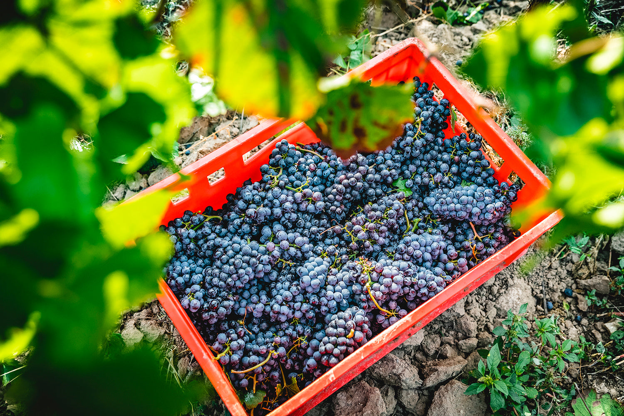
Please compute the straight-line distance between the grapevine leaf near [362, 117] and the spot at [80, 34]. Use meters.
about 0.314 m
Please compute the straight-line distance between the spot at [174, 98] and the spot at [588, 124]. Use meters.
about 0.434 m
Tell me how far into the scene the grapevine leaf near [362, 117] sits, measured from the camera. Use meters.
about 0.575 m
How far is the spot at [174, 98] from where the picture was taken, in meters?
about 0.548 m
I'd like the distance from the camera to the spot at [49, 261]. Use meters.
about 0.499 m
please estimate depth for the spot at [80, 34]
Use meters.
about 0.548 m
Find the depth of the spot at [588, 124]. Use meters.
about 0.538 m
